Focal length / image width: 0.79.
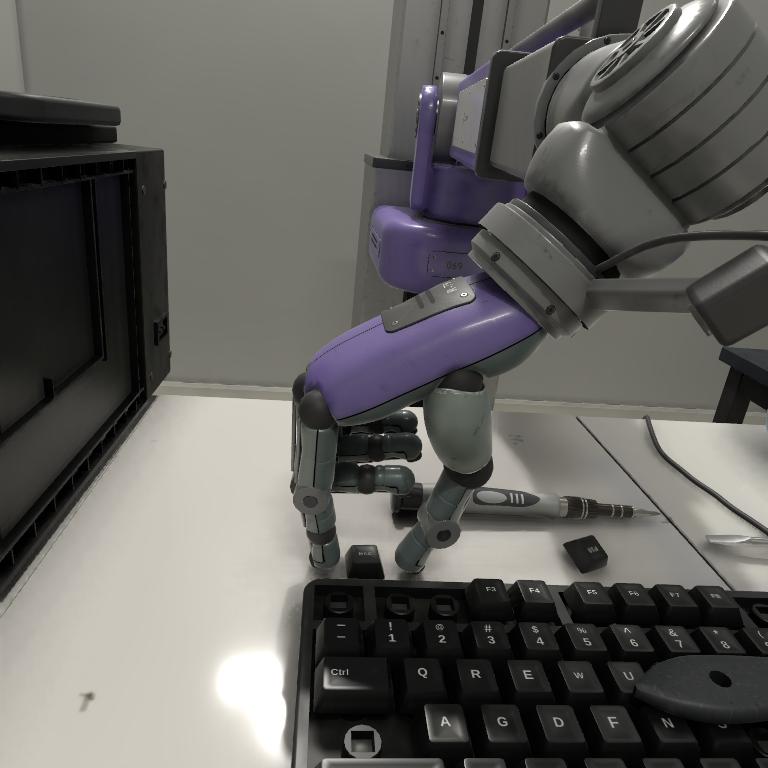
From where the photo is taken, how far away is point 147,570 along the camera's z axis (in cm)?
28.4

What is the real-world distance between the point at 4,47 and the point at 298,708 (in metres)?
1.99

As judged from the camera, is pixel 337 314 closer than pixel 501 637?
No

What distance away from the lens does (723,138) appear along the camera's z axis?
0.22 m

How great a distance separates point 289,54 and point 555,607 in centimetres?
188.4

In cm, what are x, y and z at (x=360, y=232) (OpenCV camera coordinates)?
(-4.4, -28.1, 113.6)

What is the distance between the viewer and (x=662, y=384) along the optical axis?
232.7 cm

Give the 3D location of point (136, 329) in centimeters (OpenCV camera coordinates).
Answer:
(-16.5, -3.6, 40.8)

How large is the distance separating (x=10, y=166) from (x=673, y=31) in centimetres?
25.3

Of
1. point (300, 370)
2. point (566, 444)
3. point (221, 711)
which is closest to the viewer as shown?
point (221, 711)

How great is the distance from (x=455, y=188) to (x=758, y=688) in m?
0.69

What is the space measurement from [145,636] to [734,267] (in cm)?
25.2

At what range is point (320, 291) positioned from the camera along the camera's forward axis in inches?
80.84

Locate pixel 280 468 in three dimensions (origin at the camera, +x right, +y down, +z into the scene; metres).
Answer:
(-0.065, 0.053, 0.382)

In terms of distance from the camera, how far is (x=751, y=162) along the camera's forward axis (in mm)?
219

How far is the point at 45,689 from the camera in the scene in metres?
0.22

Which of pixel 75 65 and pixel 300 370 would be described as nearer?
pixel 75 65

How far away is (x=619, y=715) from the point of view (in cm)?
20.6

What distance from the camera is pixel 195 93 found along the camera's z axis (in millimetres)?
1792

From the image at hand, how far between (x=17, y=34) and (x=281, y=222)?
2.816ft

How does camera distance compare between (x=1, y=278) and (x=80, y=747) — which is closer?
(x=80, y=747)

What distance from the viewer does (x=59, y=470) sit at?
31.9 cm

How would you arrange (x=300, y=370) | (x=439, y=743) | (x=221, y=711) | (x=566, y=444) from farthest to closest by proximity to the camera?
(x=300, y=370)
(x=566, y=444)
(x=221, y=711)
(x=439, y=743)
